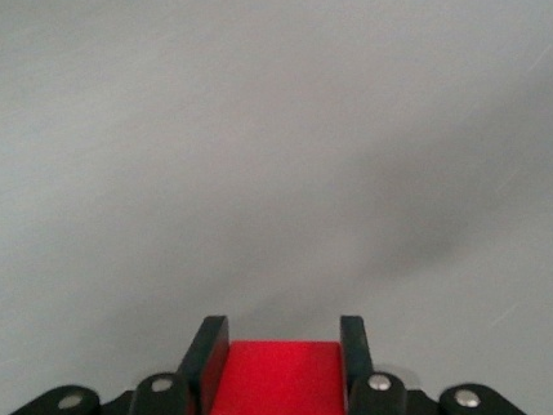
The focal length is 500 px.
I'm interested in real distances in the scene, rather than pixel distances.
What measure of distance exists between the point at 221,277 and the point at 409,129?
11.9 centimetres

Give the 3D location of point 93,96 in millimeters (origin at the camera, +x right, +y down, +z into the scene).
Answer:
(-83, -51, 230)

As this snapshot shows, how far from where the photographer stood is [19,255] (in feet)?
0.83

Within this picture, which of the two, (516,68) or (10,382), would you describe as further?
(10,382)

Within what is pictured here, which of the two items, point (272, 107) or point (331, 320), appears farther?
point (331, 320)

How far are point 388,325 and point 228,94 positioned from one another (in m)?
0.15

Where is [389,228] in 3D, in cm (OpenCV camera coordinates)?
(5.8, 1.1, 25.1)

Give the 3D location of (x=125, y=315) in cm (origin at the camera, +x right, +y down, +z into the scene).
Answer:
(-7.6, 5.4, 26.2)

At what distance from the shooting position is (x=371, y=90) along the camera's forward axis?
9.08 inches

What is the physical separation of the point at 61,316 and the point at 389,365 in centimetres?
17.4

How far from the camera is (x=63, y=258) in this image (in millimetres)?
253

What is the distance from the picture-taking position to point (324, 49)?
0.23 meters

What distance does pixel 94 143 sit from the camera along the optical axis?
0.24 metres

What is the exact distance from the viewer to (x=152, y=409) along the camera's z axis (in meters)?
0.11

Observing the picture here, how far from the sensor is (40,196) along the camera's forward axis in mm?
243

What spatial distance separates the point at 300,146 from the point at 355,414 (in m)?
0.15

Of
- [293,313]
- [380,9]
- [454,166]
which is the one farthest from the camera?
[293,313]

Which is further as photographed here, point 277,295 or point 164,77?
point 277,295

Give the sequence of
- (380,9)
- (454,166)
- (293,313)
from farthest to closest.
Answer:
1. (293,313)
2. (454,166)
3. (380,9)

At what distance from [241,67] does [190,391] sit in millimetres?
149

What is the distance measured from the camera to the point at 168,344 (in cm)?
26.8

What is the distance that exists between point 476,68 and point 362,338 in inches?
5.91

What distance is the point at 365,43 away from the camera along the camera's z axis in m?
0.22
